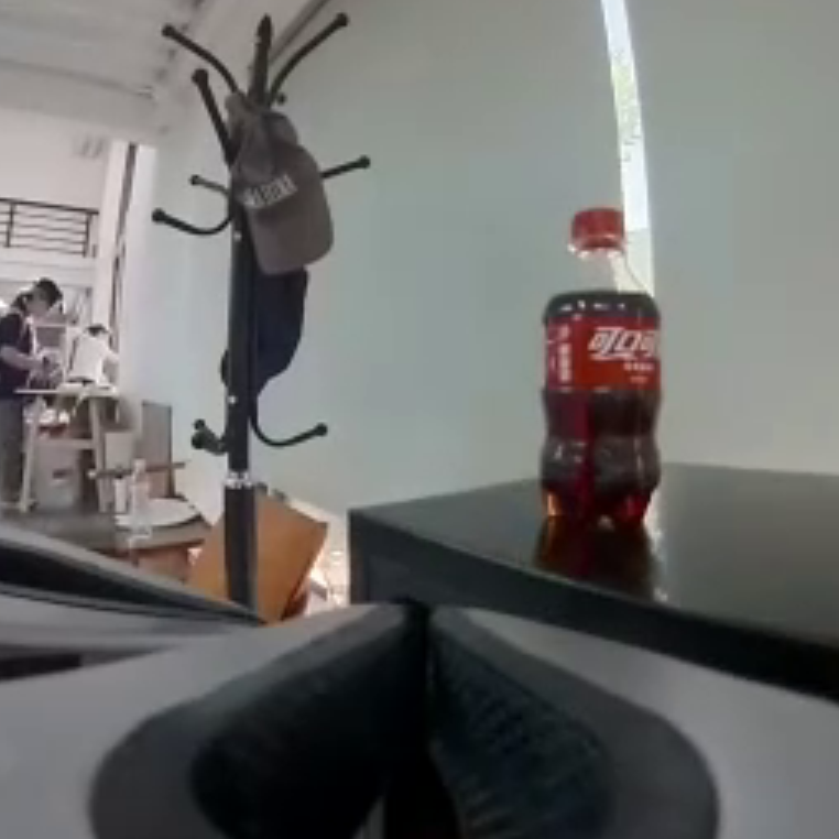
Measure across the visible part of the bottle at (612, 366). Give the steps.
Physical size ≈ 5.5 cm
Edge pixels: (546, 366), (658, 366)
Size in the image = 658 - 546 = 112 px
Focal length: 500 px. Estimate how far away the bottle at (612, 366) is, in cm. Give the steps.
Distance = focal length * physical size / size in the image = 500 * 5.5 / 112 = 24.6 cm
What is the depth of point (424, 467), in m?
1.10
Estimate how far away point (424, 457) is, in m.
1.10
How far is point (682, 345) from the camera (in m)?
0.68
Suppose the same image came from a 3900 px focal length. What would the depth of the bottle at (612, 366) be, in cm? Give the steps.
Distance = focal length * physical size / size in the image = 3900 * 5.5 / 112 = 191.5 cm
